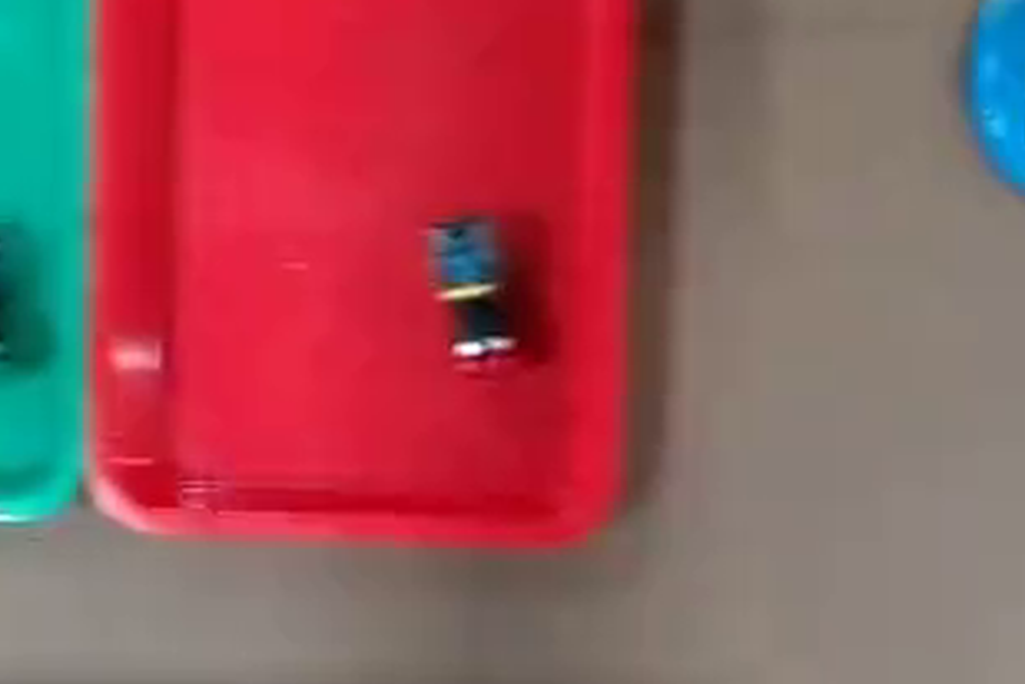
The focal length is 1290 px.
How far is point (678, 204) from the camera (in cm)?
64.2
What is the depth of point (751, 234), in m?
0.641
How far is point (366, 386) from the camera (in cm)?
65.2
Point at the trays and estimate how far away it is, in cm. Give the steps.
Pixel: (366, 416)
Endpoints: (94, 189), (635, 200)
Span in pixels = sqrt((635 - 94)^2 + (200 - 189)^2) = 541 px
Real span: about 26.5 cm
Distance from the camera = focal length * real span / span in pixels = 1290 * 26.5 / 541 = 63.2 cm
